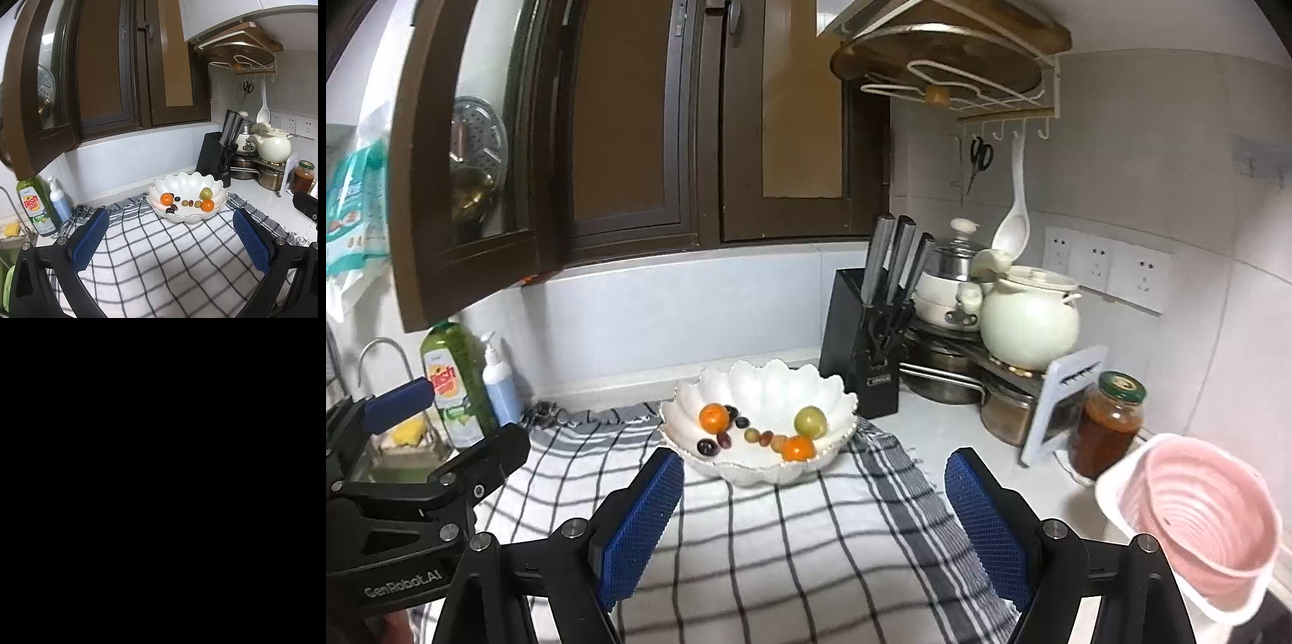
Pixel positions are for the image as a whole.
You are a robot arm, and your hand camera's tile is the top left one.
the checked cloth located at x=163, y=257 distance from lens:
321 mm
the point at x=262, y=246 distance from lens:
57 mm
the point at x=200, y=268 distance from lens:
271 mm
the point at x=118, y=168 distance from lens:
575 mm
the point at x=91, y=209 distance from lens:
506 mm
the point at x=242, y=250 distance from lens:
290 mm
